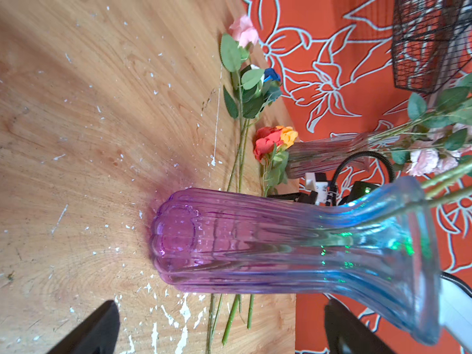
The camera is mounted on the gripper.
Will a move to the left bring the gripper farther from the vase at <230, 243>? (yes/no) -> Yes
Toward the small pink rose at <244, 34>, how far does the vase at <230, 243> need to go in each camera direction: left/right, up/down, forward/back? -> Right by 1.3 inches, then up by 11.5 inches, then forward by 7.5 inches
